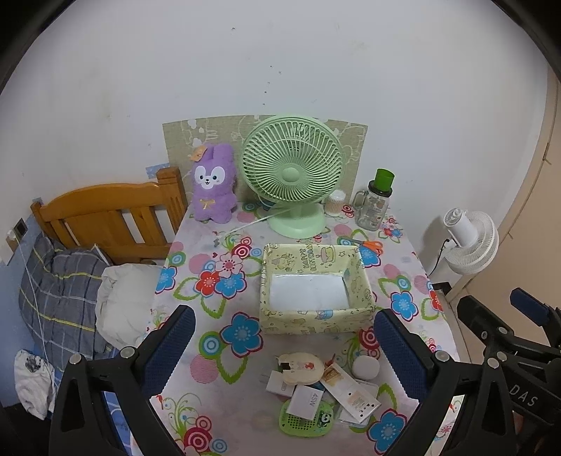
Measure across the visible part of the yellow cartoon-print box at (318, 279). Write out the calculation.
Physical span ≈ 17.8 cm
Opposite edges: (318, 244), (318, 333)
Span in the image = 333 - 244 = 89 px
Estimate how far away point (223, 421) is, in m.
0.269
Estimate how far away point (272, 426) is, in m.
0.270
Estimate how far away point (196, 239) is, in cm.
57.1
